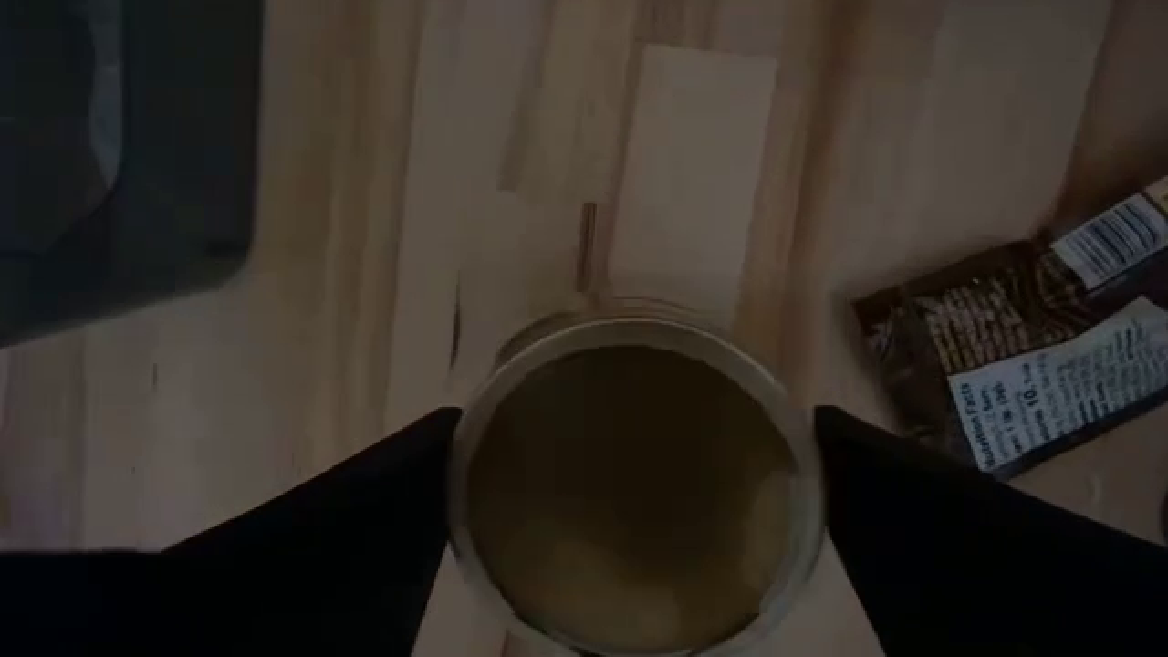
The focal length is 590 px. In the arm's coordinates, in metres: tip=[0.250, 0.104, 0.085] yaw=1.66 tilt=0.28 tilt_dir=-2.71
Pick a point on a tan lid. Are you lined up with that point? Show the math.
Tan lid: at (628, 479)
Spot straight below the gripper: (643, 436)
Error right in the picture ≈ -0.001 m
Error up in the picture ≈ -0.002 m
Picture right, in the arm's axes = (cos(yaw), sin(yaw)) = (cos(1.66), sin(1.66)) = (-0.089, 0.996)
Picture up, in the arm's axes = (-sin(yaw), cos(yaw)) = (-0.996, -0.089)
Move = error right × picture right + error up × picture up = -0.001 × (-0.089, 0.996) + (-0.002) × (-0.996, -0.089) = (0.002, -0.001) m
New position = tip + move = (0.250, 0.104) + (0.002, -0.001) = (0.252, 0.103) m
Distance to move = √(0.002² + (-0.001)²) = 0.002 m
Lined up (within 0.02 m)? 0.002 < 0.02, so yes
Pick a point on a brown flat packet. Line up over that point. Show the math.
Brown flat packet: at (1022, 356)
Spot straight below the gripper: (643, 436)
Error right in the picture ≈ 0.112 m
Error up in the picture ≈ 0.007 m
Picture right, in the arm's axes = (cos(yaw), sin(yaw)) = (cos(1.66), sin(1.66)) = (-0.089, 0.996)
Picture up, in the arm's axes = (-sin(yaw), cos(yaw)) = (-0.996, -0.089)
Move = error right × picture right + error up × picture up = 0.112 × (-0.089, 0.996) + 0.007 × (-0.996, -0.089) = (-0.017, 0.111) m
New position = tip + move = (0.250, 0.104) + (-0.017, 0.111) = (0.233, 0.215) m
Distance to move = √((-0.017)² + 0.111²) = 0.112 m
Lined up to begin with (within 0.02 m)? 0.112 ≥ 0.02, so no
